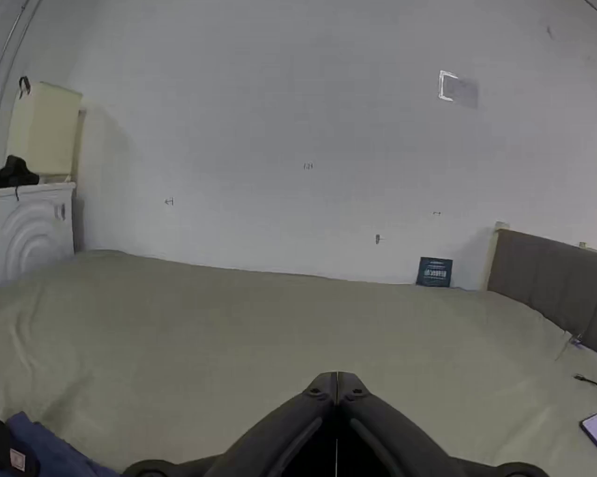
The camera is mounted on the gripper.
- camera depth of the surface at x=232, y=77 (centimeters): 108.7
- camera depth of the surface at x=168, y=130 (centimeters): 114.1
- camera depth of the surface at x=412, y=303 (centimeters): 85.5
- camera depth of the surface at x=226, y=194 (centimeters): 116.1
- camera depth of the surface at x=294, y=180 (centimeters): 113.2
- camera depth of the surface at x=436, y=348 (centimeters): 54.2
